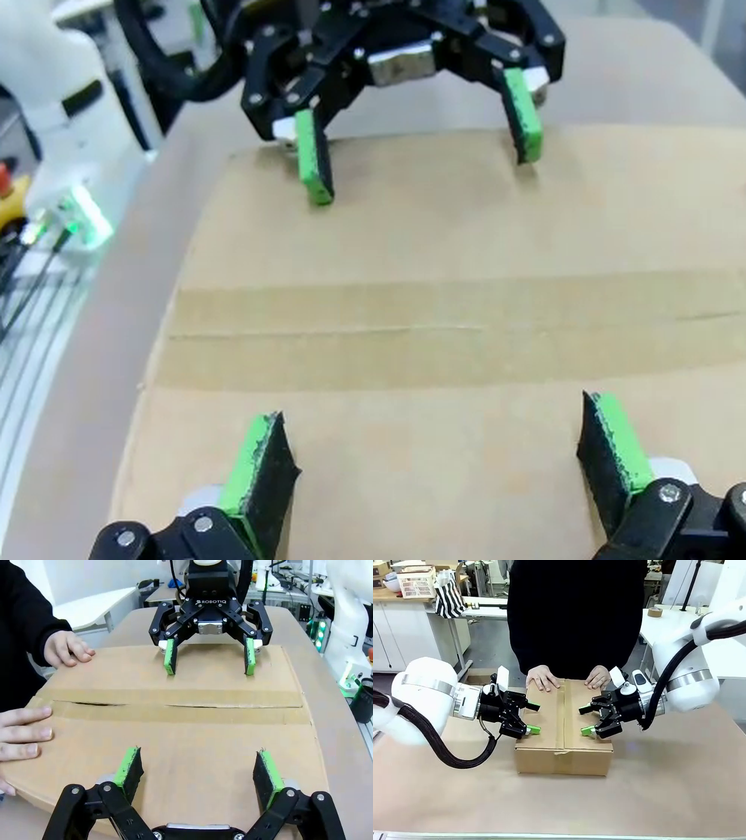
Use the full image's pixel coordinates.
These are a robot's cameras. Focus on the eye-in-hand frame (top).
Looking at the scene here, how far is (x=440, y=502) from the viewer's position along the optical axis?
0.474 ft

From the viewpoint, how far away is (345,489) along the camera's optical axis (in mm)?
151

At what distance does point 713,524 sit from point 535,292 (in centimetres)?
11.9

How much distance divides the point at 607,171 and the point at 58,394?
38.8 centimetres

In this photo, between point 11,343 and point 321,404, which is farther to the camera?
point 11,343

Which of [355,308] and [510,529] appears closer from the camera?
[510,529]

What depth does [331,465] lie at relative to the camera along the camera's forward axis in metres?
0.158

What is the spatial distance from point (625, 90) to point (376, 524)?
0.529 meters

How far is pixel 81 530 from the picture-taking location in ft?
0.893

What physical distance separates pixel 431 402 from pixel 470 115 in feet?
1.364

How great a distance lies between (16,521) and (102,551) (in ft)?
0.963

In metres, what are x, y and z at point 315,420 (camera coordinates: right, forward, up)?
(-0.019, 0.170, -0.044)

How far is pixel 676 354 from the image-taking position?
0.164 m

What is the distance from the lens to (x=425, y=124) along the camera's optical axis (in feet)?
1.738

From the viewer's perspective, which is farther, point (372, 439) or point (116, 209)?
point (116, 209)

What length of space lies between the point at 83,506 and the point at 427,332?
0.825 feet

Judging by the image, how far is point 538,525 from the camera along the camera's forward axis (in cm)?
13.3

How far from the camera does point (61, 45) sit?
1.637ft

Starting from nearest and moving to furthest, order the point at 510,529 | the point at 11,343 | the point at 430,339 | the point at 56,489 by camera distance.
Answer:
1. the point at 510,529
2. the point at 430,339
3. the point at 56,489
4. the point at 11,343

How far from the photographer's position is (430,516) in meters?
0.141

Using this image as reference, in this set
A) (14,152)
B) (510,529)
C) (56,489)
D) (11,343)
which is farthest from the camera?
(14,152)

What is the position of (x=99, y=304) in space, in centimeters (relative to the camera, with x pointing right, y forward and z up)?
(-23.0, 42.0, -1.9)

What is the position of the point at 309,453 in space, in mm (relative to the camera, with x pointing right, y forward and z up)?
(-20, 161, -53)
